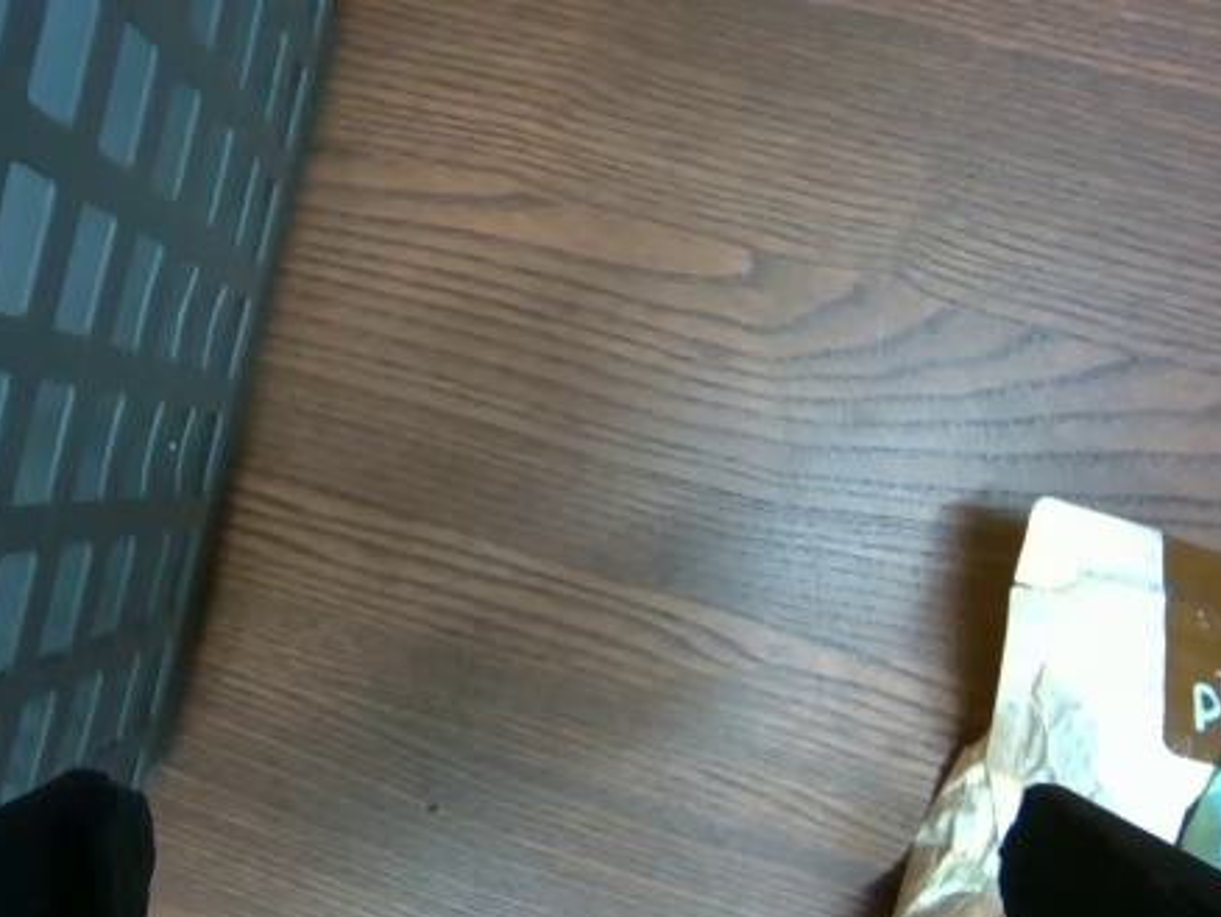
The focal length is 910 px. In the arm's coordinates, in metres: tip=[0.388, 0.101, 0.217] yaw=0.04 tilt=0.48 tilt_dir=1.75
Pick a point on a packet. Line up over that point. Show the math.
Packet: at (1180, 653)
Where the gripper would land: (606, 612)
Error right in the image ≈ 0.166 m
Error up in the image ≈ -0.006 m
Image right, in the arm's axes = (cos(yaw), sin(yaw)) = (cos(0.04), sin(0.04)) = (0.999, 0.040)
Image up, in the arm's axes = (-sin(yaw), cos(yaw)) = (-0.040, 0.999)
Move = error right × image right + error up × image up = 0.166 × (0.999, 0.040) + (-0.006) × (-0.040, 0.999) = (0.166, 0.001) m
Target = tip + move = (0.388, 0.101) + (0.166, 0.001) = (0.554, 0.102) m
Distance to move = √(0.166² + 0.001²) = 0.166 m
Lined up already (within 0.02 m)? 0.166 ≥ 0.02, so no
